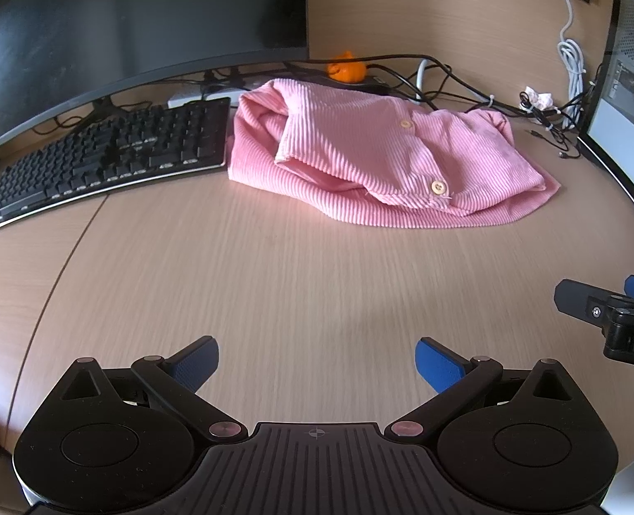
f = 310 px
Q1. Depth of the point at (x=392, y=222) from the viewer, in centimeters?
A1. about 24.9 centimetres

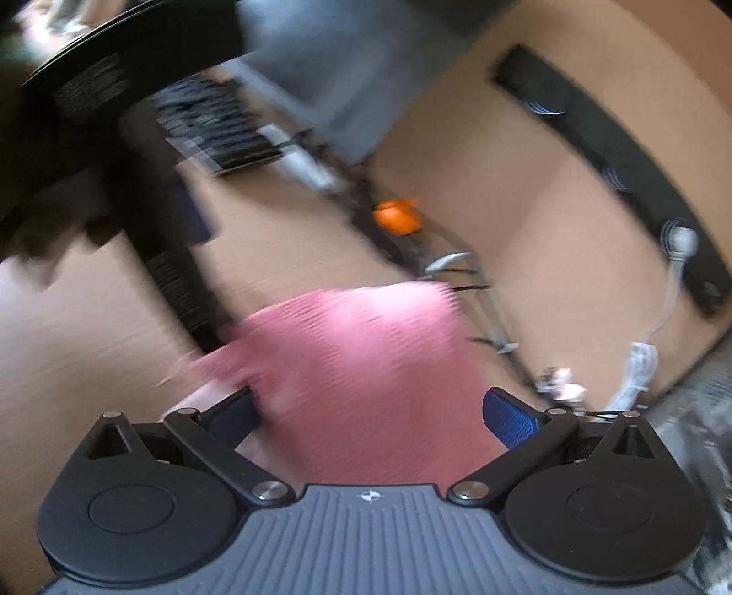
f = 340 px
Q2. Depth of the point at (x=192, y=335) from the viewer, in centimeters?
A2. about 11.7 centimetres

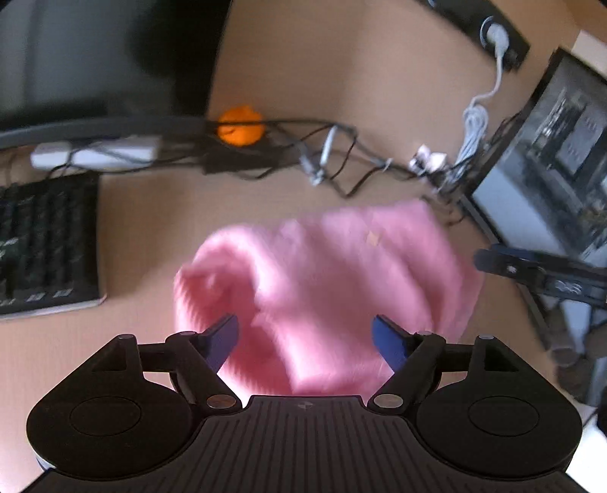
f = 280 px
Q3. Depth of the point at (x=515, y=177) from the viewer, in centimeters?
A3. about 40.3 centimetres

